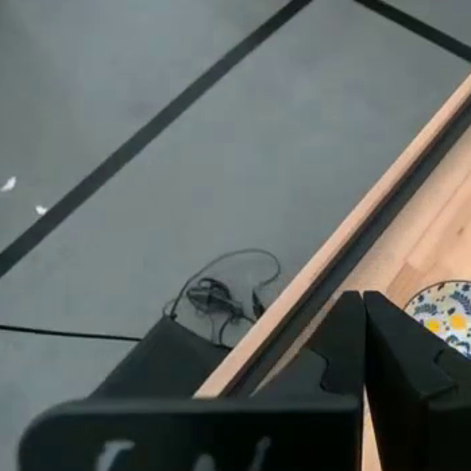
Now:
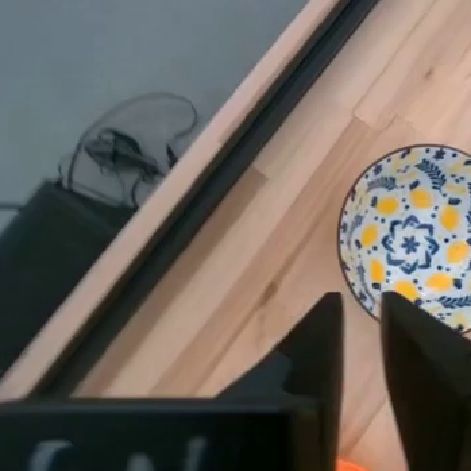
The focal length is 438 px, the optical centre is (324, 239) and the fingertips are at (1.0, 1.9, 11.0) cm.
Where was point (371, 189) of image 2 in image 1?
[418, 313]
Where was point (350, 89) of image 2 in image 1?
[402, 244]
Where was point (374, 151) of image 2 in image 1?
[420, 286]
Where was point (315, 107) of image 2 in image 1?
[377, 256]
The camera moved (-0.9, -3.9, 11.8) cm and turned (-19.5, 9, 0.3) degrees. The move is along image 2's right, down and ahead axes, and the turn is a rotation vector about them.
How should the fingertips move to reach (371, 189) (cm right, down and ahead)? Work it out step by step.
Same point in image 1: (418, 313)
Lens distortion: small
Corrected for the turn = (418, 313) rotated by (19.5, -9, -0.3) degrees = (347, 162)
Shift in y = 162 − 189 = -27 px
Pixels from centre = 162 − 239 = -77 px
Depth = (focal length × move down − pixels from centre × move ahead) / shift = (438 × (-3.9) − (-77) × 11.8) / (-27) = (-1708.2 − (-908.6)) / (-27) = -799.6 / (-27) = 29.6 cm
Right of the camera = (x − centre x) × depth / focal length = (371 − 324) × 29.6 / 438 = 3.2 cm
Down from the camera = (y − centre y) × depth / focal length = (189 − 239) × 29.6 / 438 = -3.4 cm
From the fingertips = (right, down, depth) − fingertips = (3.2, -3.4, 29.6) − (1.0, 1.9, 11.0) = (2.2, -5.3, 18.6) cm
Between the fingers? no
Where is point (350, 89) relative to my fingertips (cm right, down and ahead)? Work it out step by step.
Same point in image 1: (402, 244)
Lens distortion: small
Corrected for the turn = (402, 244) rotated by (19.5, -9, -0.3) degrees = (334, 90)
Shift in x = 334 − 350 = -16 px
Pixels from centre = 334 − 324 = 10 px
Depth = (focal length × move right − pixels from centre × move ahead) / shift = (438 × (-0.9) − 10 × 11.8) / (-16) = (-394.2 − 118) / (-16) = -512.2 / (-16) = 32.0 cm
Right of the camera = (x − centre x) × depth / focal length = (350 − 324) × 32.0 / 438 = 1.9 cm
Down from the camera = (y − centre y) × depth / focal length = (89 − 239) × 32.0 / 438 = -11.0 cm
From the fingertips = (right, down, depth) − fingertips = (1.9, -11.0, 32.0) − (1.0, 1.9, 11.0) = (0.9, -12.9, 21.0) cm
Between the fingers? no
